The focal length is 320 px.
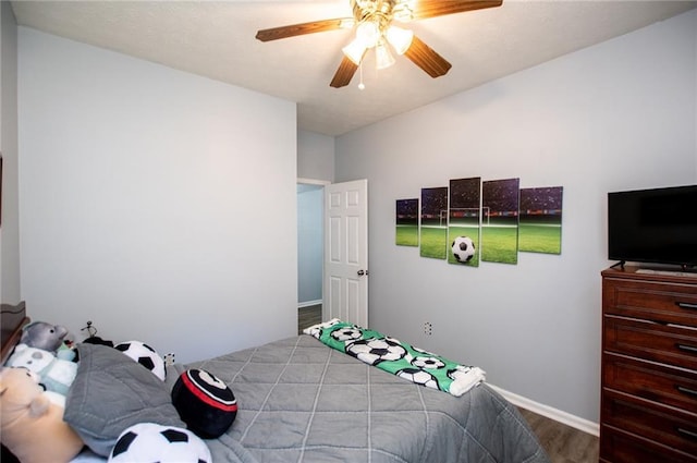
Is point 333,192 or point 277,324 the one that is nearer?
point 277,324

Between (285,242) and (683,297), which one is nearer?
(683,297)

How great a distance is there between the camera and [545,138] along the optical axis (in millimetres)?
2396

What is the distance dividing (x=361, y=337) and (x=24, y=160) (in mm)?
2397

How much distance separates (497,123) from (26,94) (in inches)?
130

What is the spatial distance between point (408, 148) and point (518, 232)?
55.5 inches

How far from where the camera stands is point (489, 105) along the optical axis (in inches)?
106

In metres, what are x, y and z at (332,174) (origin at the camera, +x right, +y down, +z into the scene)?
(-0.21, -0.76, 4.30)

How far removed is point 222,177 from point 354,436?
2.26 meters

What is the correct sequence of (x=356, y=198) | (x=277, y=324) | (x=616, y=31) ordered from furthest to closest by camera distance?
(x=356, y=198) → (x=277, y=324) → (x=616, y=31)

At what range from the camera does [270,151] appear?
9.98 feet

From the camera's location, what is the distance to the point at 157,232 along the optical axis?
2.43m

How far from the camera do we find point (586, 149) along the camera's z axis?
2201 mm

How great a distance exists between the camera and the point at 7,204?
173cm

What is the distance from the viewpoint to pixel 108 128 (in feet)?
7.36

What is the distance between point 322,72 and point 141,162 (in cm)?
154

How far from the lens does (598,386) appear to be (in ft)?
7.09

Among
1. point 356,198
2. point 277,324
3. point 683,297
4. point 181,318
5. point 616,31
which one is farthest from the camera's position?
point 356,198

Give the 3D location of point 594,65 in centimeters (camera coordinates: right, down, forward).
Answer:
(166, -112, 216)

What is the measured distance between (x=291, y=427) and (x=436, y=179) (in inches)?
98.1

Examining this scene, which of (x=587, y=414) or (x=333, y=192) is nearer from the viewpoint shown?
(x=587, y=414)

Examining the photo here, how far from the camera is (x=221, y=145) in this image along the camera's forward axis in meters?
2.74

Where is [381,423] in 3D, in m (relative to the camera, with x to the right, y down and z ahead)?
(0.14, 0.78, 1.31)
